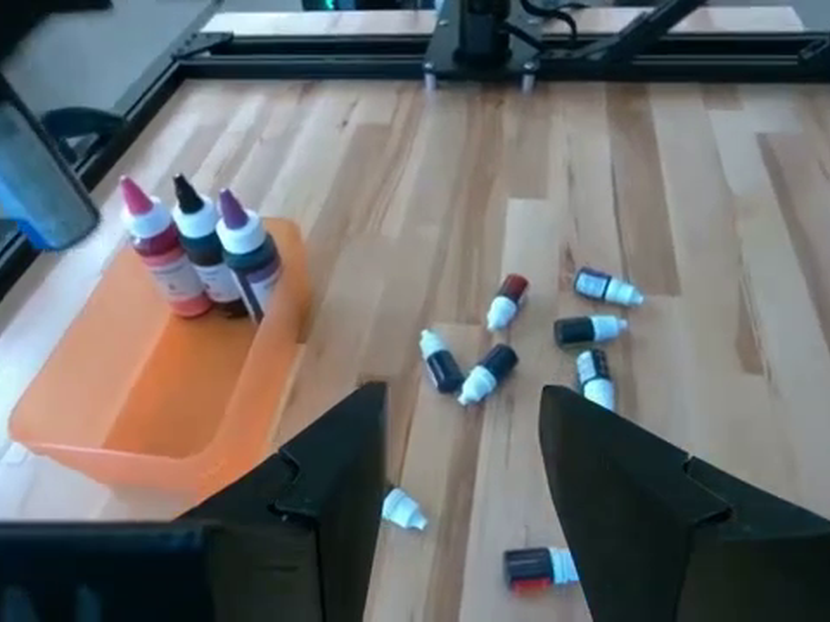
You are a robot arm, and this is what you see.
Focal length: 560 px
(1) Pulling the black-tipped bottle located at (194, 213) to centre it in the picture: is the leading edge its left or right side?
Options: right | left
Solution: right
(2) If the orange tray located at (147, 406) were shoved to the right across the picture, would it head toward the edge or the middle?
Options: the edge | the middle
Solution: the middle
